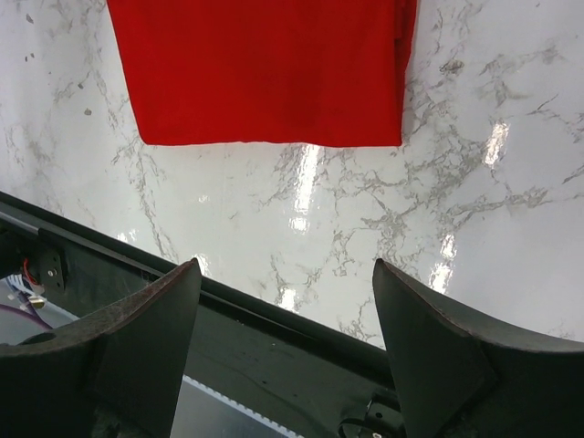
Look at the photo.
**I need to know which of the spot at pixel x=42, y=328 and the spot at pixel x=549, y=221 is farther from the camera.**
That's the spot at pixel x=42, y=328.

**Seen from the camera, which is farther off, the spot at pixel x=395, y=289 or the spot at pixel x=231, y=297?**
The spot at pixel x=231, y=297, I'd say.

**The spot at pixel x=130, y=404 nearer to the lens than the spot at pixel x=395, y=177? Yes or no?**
yes

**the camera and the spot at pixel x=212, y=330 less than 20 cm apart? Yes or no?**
no

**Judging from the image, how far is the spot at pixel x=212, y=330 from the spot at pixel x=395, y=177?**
approx 26.0 cm

